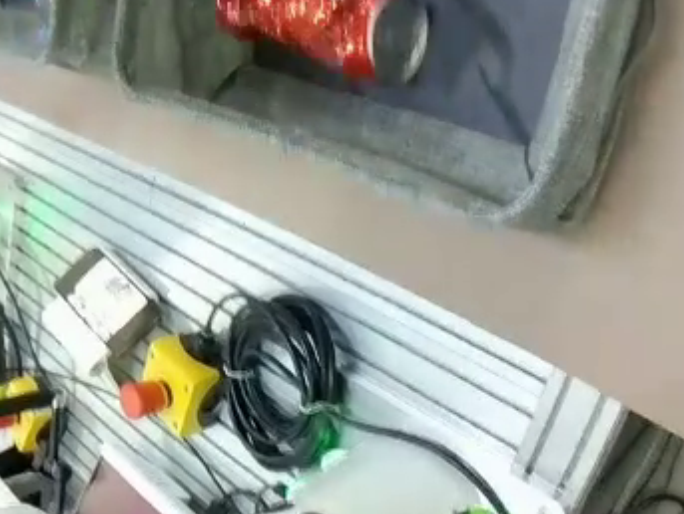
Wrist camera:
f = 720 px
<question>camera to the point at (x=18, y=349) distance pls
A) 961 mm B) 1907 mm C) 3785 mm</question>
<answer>A) 961 mm</answer>
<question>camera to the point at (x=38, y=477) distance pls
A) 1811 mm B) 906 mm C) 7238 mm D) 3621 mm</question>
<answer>B) 906 mm</answer>
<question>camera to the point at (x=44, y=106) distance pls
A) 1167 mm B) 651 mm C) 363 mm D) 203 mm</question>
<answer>B) 651 mm</answer>
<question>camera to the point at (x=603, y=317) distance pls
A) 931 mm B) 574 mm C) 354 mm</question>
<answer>C) 354 mm</answer>
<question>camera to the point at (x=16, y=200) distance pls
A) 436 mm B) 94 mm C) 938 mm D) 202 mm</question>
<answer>C) 938 mm</answer>
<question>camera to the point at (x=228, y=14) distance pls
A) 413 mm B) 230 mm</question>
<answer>A) 413 mm</answer>
